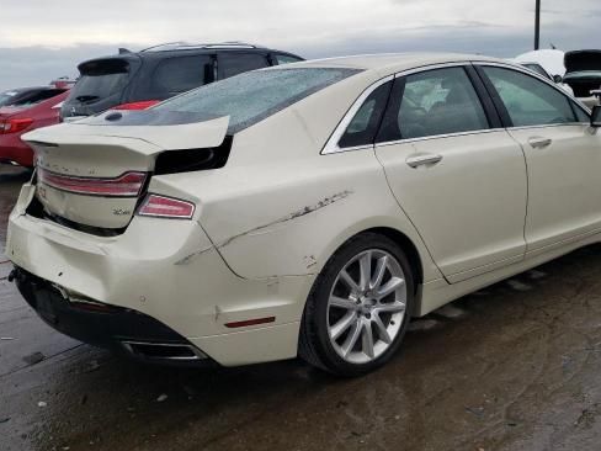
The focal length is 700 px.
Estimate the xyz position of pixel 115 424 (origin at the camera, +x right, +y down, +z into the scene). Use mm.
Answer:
(-820, 880, 3093)

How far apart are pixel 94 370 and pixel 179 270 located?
122cm

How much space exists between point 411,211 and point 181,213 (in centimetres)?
122

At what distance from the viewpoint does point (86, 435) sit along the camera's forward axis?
3.01 meters

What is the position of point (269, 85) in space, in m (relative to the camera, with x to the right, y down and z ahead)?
(-0.17, -0.75, 3.76)

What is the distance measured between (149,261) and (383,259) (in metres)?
1.17

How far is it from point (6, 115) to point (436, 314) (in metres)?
8.55

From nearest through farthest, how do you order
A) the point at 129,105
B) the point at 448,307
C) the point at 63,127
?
the point at 63,127
the point at 448,307
the point at 129,105

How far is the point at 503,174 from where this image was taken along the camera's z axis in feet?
13.0

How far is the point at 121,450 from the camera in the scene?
9.44 feet

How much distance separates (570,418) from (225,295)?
5.08 ft

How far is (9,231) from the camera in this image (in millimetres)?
3599

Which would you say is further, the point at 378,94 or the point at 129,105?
the point at 129,105

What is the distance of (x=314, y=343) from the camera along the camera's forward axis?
3.18 m

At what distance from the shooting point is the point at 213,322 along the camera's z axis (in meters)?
2.87

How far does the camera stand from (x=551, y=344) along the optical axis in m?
3.72

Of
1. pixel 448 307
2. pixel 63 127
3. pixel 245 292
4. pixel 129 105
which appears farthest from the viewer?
pixel 129 105

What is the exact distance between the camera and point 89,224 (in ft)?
10.2

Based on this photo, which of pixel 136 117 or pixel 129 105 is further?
pixel 129 105

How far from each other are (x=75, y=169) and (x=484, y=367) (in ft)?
7.15

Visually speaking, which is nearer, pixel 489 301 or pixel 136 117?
pixel 136 117

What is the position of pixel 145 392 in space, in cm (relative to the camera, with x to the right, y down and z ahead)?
(-75, 81, 338)

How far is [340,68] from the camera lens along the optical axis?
12.3 feet
